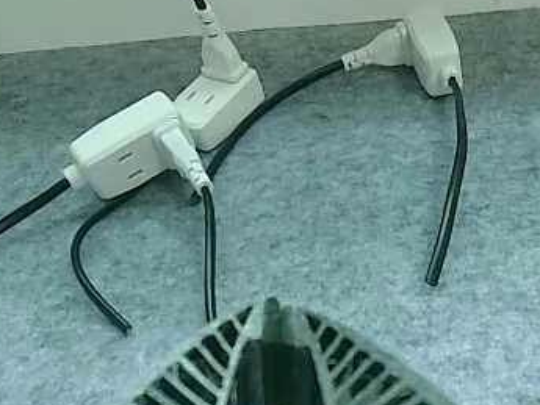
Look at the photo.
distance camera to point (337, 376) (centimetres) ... 11
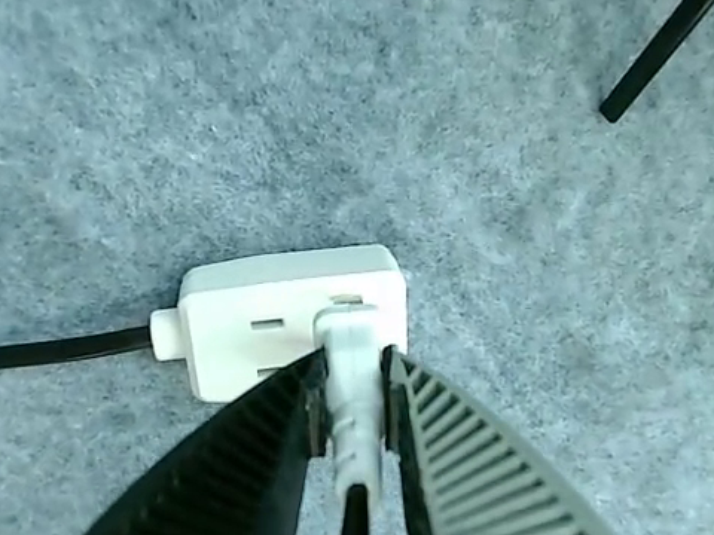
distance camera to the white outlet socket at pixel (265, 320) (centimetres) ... 14
